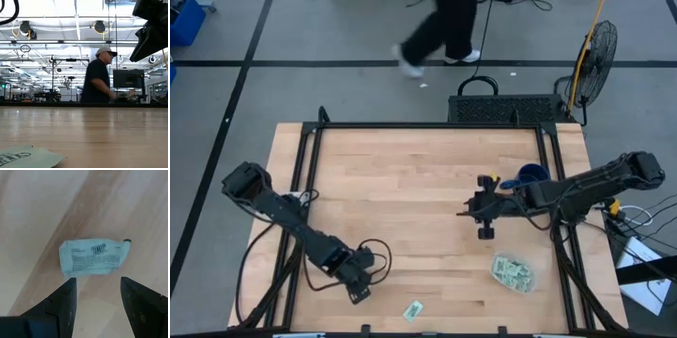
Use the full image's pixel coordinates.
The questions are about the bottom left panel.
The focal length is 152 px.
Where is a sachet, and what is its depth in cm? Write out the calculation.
Location: (94, 257)
Edges: (60, 259), (126, 253)
Span in pixels = sqrt((126 - 60)^2 + (259 - 253)^2) = 66 px
Real span ≈ 6.0 cm
Depth = focal length * real span / span in pixels = 152 * 6.0 / 66 = 13.8 cm
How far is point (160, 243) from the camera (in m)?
0.150
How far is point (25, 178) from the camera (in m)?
0.101
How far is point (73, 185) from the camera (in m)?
0.111
